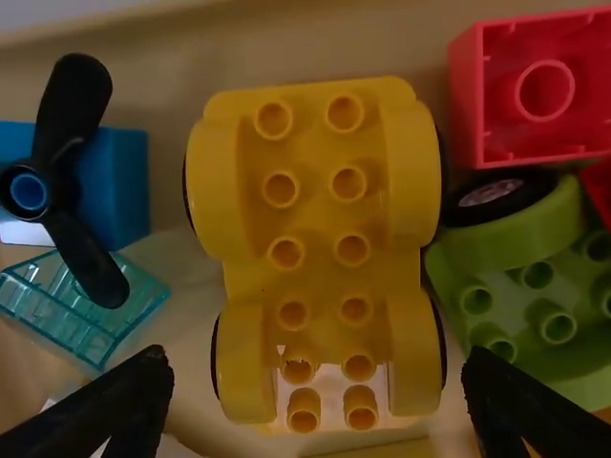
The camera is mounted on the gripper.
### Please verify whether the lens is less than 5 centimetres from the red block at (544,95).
no

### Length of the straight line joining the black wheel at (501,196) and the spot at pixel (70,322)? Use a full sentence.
The estimated distance from the spot at pixel (70,322) to the black wheel at (501,196) is 11.3 centimetres.

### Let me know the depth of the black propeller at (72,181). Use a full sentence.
Relative to the camera, the black propeller at (72,181) sits at a depth of 9.3 centimetres.

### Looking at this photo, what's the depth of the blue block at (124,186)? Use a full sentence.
From where the picture was taken, the blue block at (124,186) is about 10.0 centimetres away.

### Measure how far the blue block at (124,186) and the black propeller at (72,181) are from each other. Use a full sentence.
The Euclidean distance from the blue block at (124,186) to the black propeller at (72,181) measures 1.2 centimetres.

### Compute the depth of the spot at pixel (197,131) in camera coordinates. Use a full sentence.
From where the picture was taken, the spot at pixel (197,131) is about 8.5 centimetres away.

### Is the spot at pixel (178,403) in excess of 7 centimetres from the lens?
yes

